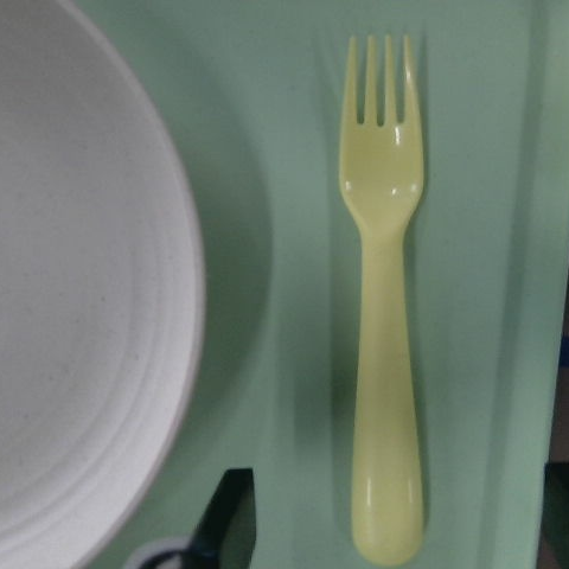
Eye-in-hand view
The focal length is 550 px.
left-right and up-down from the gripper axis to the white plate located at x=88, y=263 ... Left: 9 centimeters, then up: 6 centimeters.
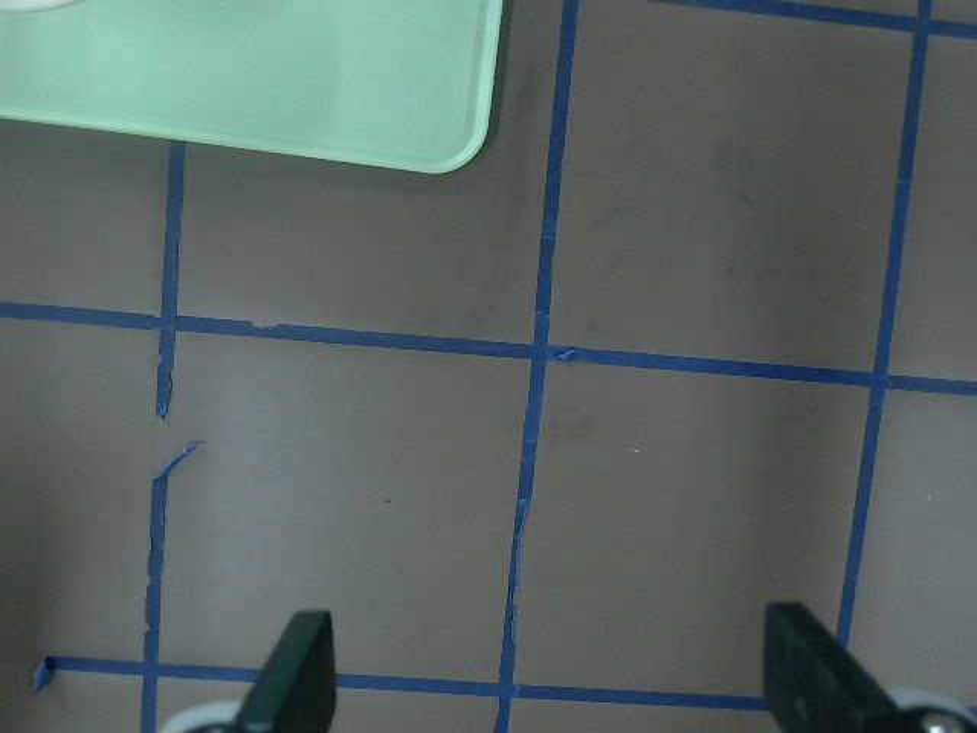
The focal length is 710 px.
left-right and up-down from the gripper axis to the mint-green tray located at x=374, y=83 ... Left: 9 centimeters, then up: 21 centimeters.
